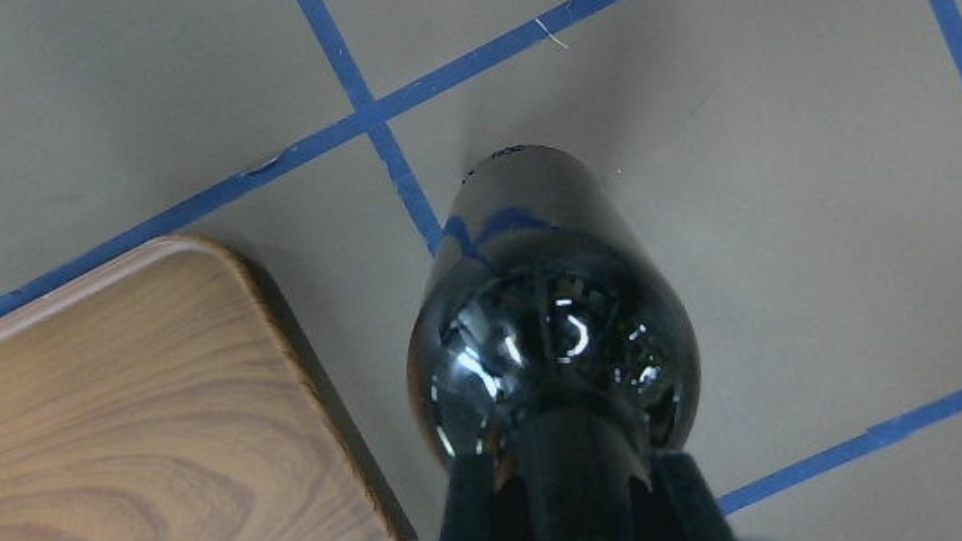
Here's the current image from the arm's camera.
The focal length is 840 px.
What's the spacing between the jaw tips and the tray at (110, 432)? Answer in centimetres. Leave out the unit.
32

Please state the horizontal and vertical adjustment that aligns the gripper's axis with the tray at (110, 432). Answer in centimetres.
left by 21, down by 8

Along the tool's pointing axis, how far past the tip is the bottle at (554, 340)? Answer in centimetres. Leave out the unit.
2

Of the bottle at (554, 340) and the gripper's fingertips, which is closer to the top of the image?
The bottle at (554, 340).

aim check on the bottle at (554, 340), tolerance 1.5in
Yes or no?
Yes.

